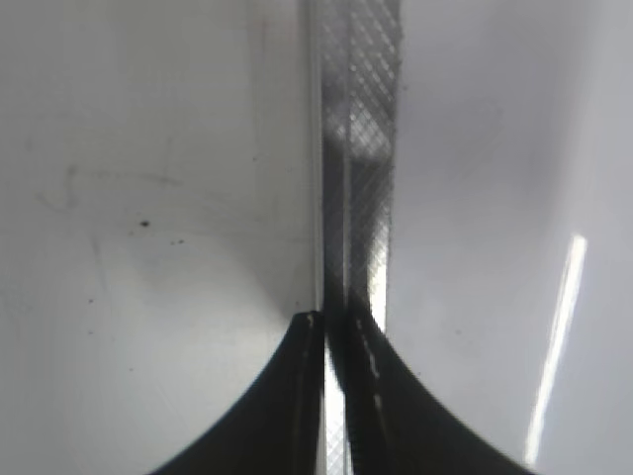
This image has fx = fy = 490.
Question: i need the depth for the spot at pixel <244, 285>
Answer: Looks like 4.8 in.

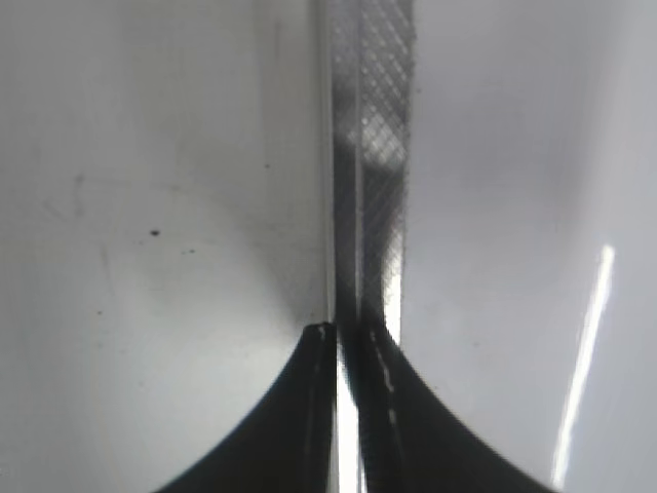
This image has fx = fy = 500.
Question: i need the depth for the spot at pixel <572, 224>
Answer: Looks like 4.9 in.

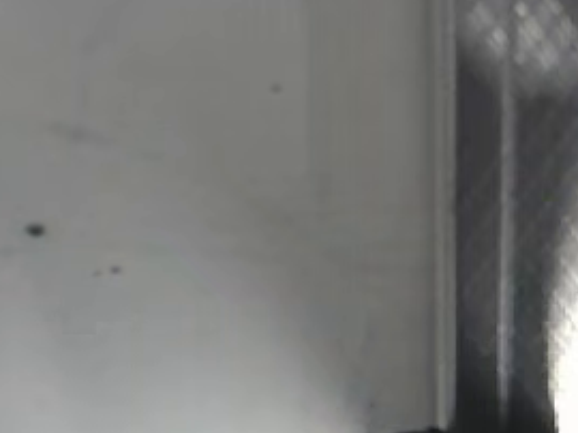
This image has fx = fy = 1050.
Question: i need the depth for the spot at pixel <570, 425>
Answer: Looks like 4.7 in.

